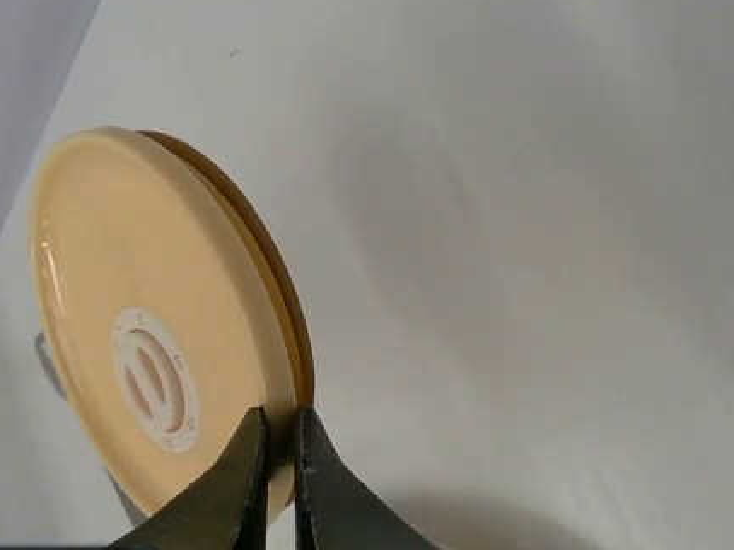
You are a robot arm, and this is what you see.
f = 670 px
**Question:** Depth check: which is nearer the camera, the spot at pixel (176, 212) or the spot at pixel (405, 270)?
**Answer:** Comparing how far the spot at pixel (176, 212) and the spot at pixel (405, 270) are from the camera, the nearer is the spot at pixel (176, 212).

**Question:** How far does the camera sit from the spot at pixel (277, 472)?
**Answer:** The range from the camera to the spot at pixel (277, 472) is 10.6cm.

**Question:** What's the distance from my viewpoint to the spot at pixel (512, 462)?
**Answer:** From the viewpoint of this photo, the spot at pixel (512, 462) is 25.3cm away.

**Question:** Please tell me whether the spot at pixel (289, 70) or the spot at pixel (523, 156) is farther from the camera.
**Answer:** Checking the spot at pixel (289, 70) against the spot at pixel (523, 156), the farther from the camera turns out to be the spot at pixel (289, 70).

**Question:** Determine whether the spot at pixel (688, 185) is positioned at a distance of less than 9cm from the camera. Return a boolean.
**Answer:** false

